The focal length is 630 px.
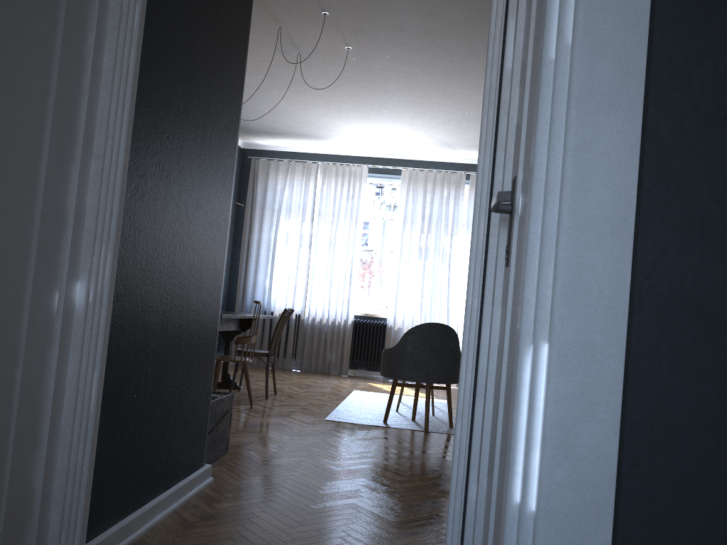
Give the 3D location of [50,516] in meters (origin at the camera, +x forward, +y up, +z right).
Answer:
(1.66, -0.62, -0.83)

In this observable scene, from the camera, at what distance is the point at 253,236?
847 centimetres

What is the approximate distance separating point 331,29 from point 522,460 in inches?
187

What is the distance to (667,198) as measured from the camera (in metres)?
0.67

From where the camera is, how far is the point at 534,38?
1.41 meters

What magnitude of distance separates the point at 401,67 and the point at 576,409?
525cm

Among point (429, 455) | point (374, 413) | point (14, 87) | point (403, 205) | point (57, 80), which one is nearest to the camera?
point (14, 87)

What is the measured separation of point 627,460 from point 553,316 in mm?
173

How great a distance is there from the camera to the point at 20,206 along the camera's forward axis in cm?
147

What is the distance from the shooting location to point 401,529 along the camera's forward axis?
2.46 m

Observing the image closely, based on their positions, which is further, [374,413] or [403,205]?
[403,205]

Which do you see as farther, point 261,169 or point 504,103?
point 261,169

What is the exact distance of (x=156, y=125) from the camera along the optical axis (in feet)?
6.78

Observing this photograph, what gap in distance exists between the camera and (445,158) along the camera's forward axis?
330 inches

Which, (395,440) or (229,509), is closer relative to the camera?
(229,509)

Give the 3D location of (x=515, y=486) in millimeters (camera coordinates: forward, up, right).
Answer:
(670, -217, 161)

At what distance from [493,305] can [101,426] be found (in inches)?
47.6

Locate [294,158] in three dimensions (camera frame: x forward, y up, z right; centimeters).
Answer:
(861, 170, -94)

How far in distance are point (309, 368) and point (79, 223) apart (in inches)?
264

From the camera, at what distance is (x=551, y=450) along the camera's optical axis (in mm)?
642

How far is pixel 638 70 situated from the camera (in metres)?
0.66

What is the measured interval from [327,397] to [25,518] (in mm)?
4461

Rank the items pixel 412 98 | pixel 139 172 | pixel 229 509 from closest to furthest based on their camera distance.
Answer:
1. pixel 139 172
2. pixel 229 509
3. pixel 412 98
